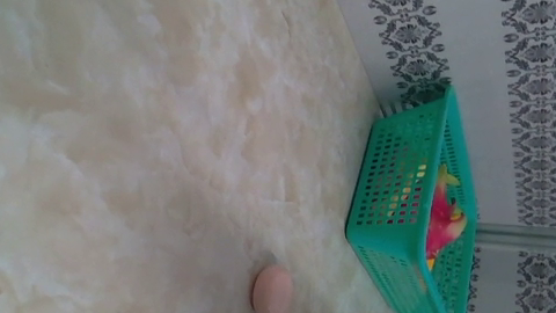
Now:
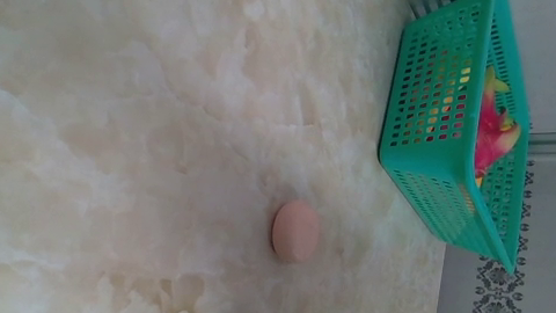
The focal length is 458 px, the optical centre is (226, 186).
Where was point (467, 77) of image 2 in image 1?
[423, 172]
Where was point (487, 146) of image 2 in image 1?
[438, 232]
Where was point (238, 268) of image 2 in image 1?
out of view
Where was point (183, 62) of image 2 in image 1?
[197, 144]
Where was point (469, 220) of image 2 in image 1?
[422, 297]
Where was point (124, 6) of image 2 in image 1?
[159, 99]
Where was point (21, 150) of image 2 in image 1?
[74, 206]
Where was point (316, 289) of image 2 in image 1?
out of view
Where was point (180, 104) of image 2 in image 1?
[191, 178]
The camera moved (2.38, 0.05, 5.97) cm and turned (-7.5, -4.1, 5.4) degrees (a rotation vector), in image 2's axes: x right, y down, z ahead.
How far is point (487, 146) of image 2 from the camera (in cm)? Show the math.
In image 1: (438, 232)
Lens distortion: small
Without the rotation = (438, 232) rotated by (7.5, 4.1, -5.4) degrees = (479, 150)
Disparity in x = 479 - 487 = -8 px, too small to triangulate
Depth by eye: about 52.6 cm
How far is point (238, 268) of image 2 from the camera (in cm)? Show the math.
In image 1: out of view, so can't triangulate
Depth by eye: about 32.5 cm
